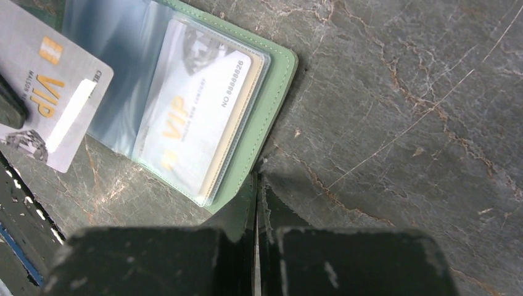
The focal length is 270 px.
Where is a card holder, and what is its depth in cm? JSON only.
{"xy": [147, 16], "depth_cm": 14.5}
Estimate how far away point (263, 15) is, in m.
0.133
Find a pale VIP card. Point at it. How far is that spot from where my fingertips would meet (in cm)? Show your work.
Where the fingertips would meet: at (257, 179), depth ~ 15.0 cm
Pale VIP card: at (202, 70), depth ~ 13.9 cm
Forward = object depth - fingertip depth = 13.9 - 15.0 = -1.1 cm
Right of the fingertips ~ -2.8 cm
Down from the fingertips ~ -5.8 cm
Distance = sqrt(forward**2 + right**2 + down**2) = sqrt((-1.1)**2 + (-2.8)**2 + (-5.8)**2) = 6.5 cm
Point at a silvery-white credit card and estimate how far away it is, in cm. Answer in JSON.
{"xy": [58, 78], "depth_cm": 13.1}
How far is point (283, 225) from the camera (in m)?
0.079
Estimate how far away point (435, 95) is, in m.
0.117
